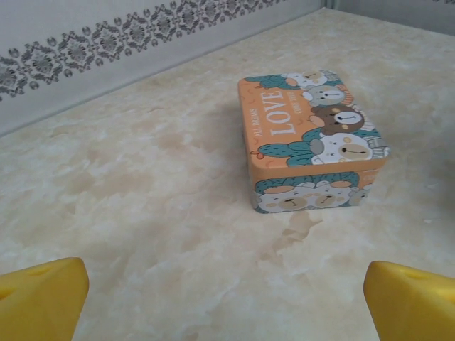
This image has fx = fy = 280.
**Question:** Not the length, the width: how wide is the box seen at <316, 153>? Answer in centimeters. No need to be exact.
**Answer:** 13 centimeters.

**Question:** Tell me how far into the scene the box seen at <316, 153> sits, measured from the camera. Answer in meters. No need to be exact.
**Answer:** 0.26 meters.

